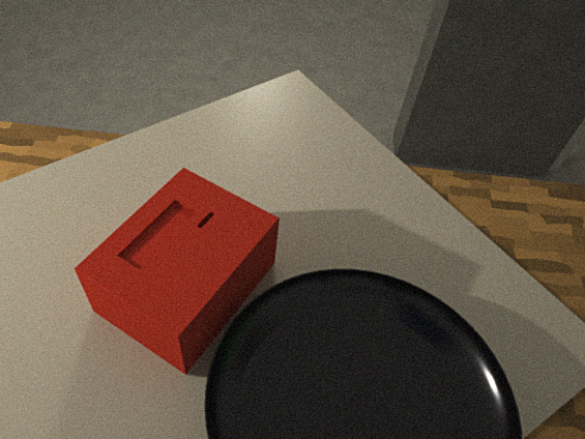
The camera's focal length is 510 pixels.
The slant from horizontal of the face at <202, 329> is 90°.
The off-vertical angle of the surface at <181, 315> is 90°.
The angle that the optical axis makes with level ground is 50°.
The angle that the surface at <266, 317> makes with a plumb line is 52°.
